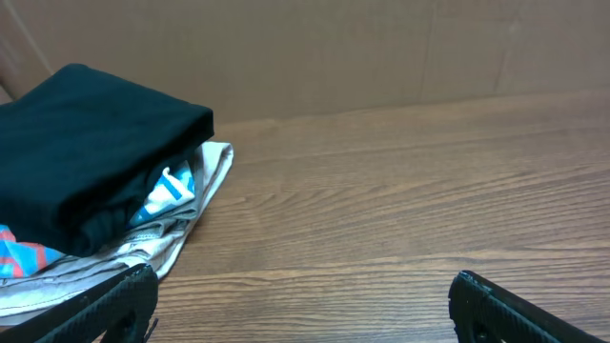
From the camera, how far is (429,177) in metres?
0.408

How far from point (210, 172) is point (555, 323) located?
1.296 feet

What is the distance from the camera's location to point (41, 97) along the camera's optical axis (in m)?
0.335

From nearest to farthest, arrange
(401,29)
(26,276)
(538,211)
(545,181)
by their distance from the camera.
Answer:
(26,276) → (538,211) → (545,181) → (401,29)

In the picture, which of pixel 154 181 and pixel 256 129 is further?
pixel 256 129

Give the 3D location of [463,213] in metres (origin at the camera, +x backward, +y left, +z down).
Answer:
(-0.345, -0.176, 0.046)

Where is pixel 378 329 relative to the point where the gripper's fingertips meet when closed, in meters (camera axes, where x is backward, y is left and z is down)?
(-0.151, -0.059, 0.092)

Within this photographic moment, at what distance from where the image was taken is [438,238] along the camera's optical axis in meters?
0.318

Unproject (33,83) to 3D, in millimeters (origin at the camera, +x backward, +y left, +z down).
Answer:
(-563, 501, -164)

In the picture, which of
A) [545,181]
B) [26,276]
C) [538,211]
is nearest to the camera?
[26,276]

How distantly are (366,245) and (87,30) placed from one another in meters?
0.567

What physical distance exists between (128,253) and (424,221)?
301 mm

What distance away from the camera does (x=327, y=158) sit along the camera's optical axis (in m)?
0.472

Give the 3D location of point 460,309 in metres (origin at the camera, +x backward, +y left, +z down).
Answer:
(-0.089, -0.045, 0.040)

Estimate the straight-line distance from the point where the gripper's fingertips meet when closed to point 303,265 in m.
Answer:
0.219

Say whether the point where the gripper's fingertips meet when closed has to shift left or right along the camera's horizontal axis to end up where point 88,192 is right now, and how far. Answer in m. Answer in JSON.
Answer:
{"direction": "left", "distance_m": 0.177}

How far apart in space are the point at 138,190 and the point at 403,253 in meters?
0.261

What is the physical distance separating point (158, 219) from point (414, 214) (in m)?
0.274

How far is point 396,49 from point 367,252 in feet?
1.296

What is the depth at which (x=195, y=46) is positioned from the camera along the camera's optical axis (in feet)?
1.756

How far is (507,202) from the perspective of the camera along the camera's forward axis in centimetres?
35.3

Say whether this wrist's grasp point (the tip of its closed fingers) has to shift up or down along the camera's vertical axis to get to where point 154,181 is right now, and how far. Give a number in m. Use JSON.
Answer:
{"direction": "up", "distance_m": 0.025}

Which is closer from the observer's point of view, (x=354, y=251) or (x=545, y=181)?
(x=354, y=251)

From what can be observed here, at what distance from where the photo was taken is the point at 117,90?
345 millimetres

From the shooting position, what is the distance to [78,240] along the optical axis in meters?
0.248

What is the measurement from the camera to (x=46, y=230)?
235 millimetres

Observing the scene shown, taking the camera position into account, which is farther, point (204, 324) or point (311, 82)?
point (311, 82)
